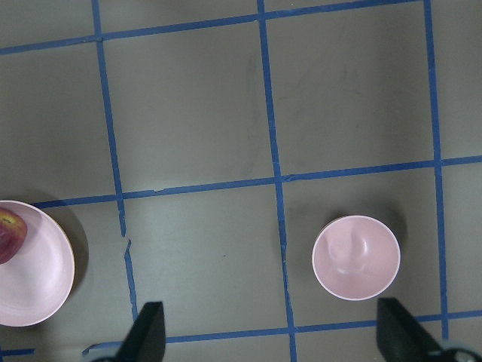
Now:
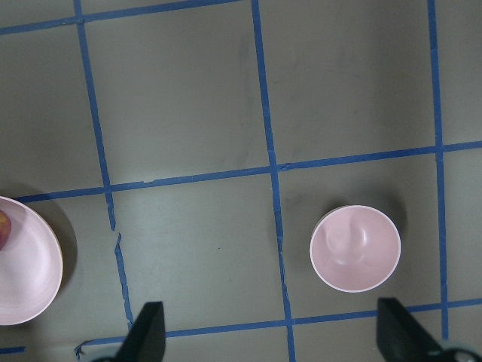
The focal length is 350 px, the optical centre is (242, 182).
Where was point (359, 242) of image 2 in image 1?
[360, 252]
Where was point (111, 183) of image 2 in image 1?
[123, 191]
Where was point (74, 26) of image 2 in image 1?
[94, 43]
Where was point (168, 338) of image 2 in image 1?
[173, 343]
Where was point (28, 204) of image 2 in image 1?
[44, 209]
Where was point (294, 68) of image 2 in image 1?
[298, 84]
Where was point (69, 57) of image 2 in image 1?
[88, 72]
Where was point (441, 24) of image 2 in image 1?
[438, 45]
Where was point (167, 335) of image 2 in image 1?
[172, 340]
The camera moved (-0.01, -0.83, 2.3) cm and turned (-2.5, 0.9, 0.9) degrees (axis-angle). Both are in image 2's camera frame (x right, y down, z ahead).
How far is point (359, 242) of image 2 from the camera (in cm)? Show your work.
In image 1: (360, 252)
Lens distortion: small
Corrected for the turn = (360, 252) rotated by (2.5, -0.9, -0.9) degrees = (354, 234)
Parallax in y = 234 - 242 = -8 px, too small to triangulate
Depth by eye ≈ 51.6 cm
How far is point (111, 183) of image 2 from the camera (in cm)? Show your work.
In image 1: (123, 191)
Lens distortion: small
Corrected for the turn = (123, 191) rotated by (2.5, -0.9, -0.9) degrees = (117, 178)
Parallax in x = 117 - 111 = 6 px, too small to triangulate
Depth by eye ≈ 51.2 cm
